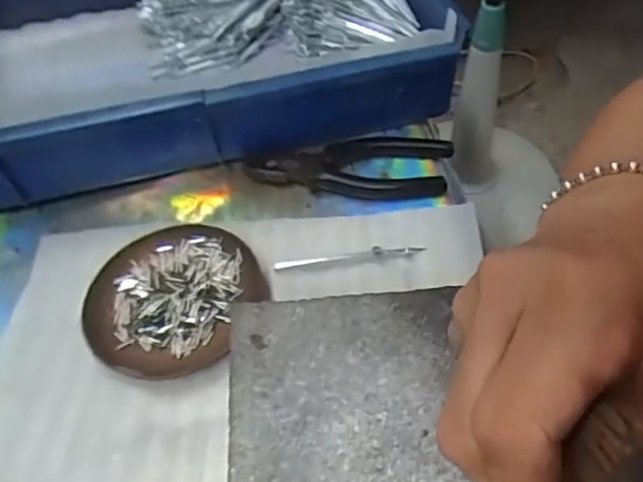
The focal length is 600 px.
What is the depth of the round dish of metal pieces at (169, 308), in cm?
40.7
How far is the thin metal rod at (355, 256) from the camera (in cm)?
42.9
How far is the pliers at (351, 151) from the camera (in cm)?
47.8
